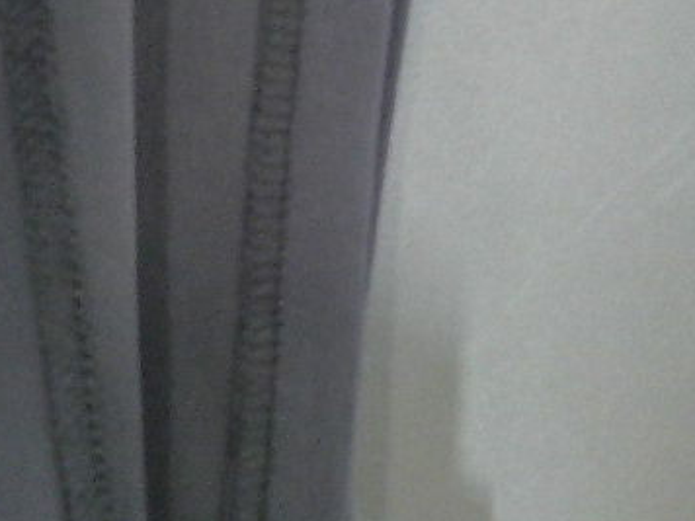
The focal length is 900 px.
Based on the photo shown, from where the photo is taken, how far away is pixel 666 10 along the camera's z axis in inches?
6.86

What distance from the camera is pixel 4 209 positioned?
12.6cm

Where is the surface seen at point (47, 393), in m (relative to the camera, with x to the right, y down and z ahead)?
(-0.044, 0.019, 0.130)

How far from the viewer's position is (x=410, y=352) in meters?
0.161

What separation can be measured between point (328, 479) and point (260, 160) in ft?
0.176

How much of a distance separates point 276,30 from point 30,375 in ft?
0.210

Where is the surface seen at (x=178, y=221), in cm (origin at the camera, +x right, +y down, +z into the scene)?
(-2.6, -0.6, 13.8)

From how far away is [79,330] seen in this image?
0.429 feet

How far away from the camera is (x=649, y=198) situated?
17.8cm

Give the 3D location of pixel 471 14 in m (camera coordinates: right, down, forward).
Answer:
(0.022, -0.043, 0.158)

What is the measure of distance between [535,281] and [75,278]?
0.277 ft

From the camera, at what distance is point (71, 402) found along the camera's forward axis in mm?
131

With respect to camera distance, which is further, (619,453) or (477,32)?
(619,453)

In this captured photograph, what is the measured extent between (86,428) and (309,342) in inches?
1.47

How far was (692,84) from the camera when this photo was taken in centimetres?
17.9

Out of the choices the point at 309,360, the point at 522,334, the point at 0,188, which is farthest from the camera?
the point at 522,334

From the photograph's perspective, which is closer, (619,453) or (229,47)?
(229,47)

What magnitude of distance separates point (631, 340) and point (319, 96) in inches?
3.22

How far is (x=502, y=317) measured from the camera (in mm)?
168

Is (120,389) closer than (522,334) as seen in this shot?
Yes

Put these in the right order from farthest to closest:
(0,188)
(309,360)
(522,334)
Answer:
(522,334)
(309,360)
(0,188)

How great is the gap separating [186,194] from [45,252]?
23mm

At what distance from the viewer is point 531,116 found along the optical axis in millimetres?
165
